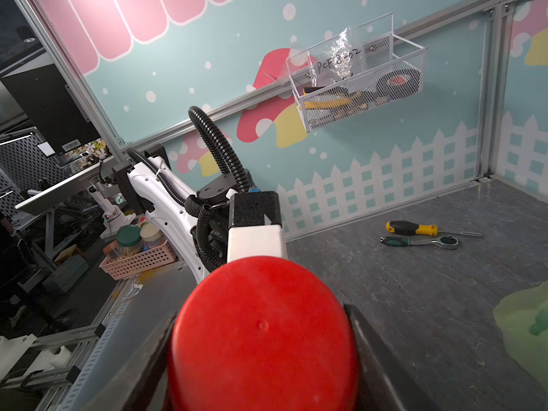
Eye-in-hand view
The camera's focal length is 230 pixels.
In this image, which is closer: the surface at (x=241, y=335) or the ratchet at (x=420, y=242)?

surface at (x=241, y=335)

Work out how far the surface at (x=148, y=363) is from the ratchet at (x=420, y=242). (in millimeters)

649

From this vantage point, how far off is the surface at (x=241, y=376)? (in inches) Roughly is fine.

3

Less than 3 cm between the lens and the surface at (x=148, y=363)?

No

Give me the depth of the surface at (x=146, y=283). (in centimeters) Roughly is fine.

81

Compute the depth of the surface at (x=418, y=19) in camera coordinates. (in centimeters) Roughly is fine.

57

